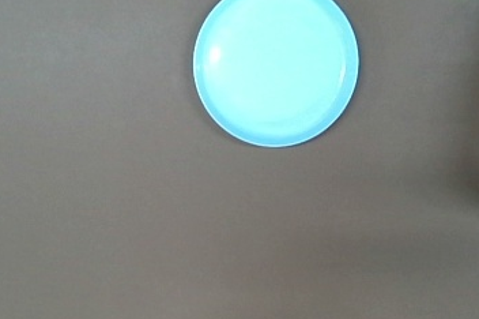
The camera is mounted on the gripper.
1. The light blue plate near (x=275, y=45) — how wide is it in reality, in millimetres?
Approximately 186 millimetres
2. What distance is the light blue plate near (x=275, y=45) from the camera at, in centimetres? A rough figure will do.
Approximately 60 centimetres
